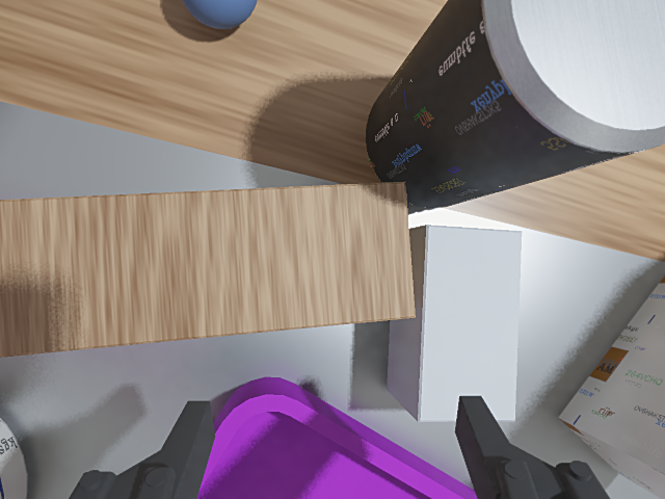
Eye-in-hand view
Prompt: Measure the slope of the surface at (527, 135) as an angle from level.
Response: 90°.

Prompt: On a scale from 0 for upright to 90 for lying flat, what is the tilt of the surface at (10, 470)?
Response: 0°.

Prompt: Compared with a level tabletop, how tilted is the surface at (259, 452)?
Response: 0°.

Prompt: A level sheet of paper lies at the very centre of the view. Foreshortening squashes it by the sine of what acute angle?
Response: 81°.

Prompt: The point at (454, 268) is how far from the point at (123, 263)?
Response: 11.9 cm.

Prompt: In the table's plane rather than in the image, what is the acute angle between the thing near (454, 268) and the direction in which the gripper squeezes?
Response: 86°.

